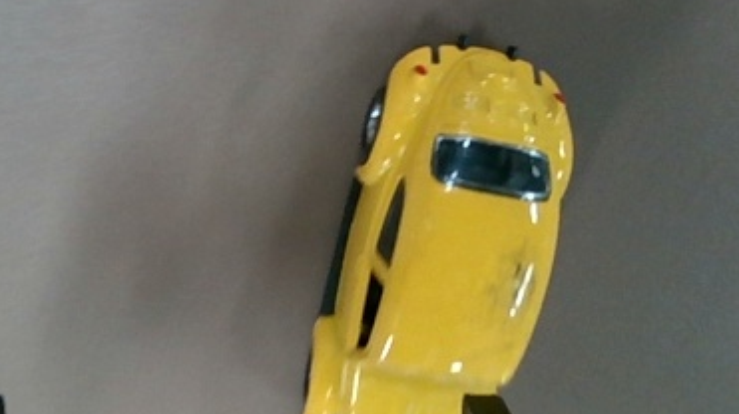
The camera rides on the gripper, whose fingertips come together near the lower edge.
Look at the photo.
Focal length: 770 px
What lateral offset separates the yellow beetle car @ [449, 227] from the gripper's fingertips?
5 cm right, more or less.
